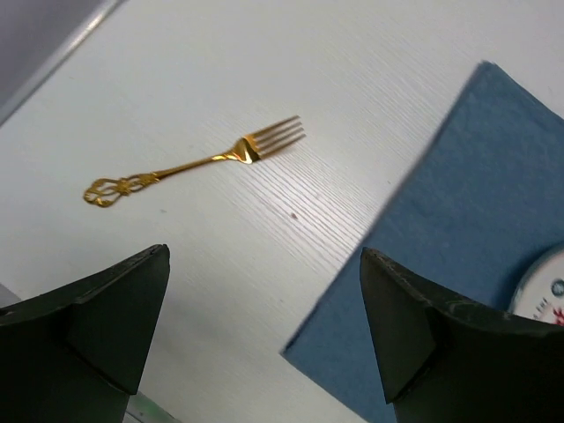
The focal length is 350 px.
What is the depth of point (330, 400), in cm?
31.8
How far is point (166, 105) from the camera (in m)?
0.319
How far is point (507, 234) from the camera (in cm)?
34.9
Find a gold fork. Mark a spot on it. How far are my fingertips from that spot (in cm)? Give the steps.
Where the fingertips would meet: pixel (262, 253), depth ≈ 14.9 cm
Gold fork: pixel (193, 163), depth ≈ 31.7 cm
Ahead = object depth - fingertip depth = 31.7 - 14.9 = 16.8 cm
Right of the fingertips ≈ -7.0 cm
Down from the fingertips ≈ -6.4 cm
Straight-line distance = √(ahead² + right² + down²) = √(16.8² + (-7.0)² + (-6.4)²) = 19.3 cm
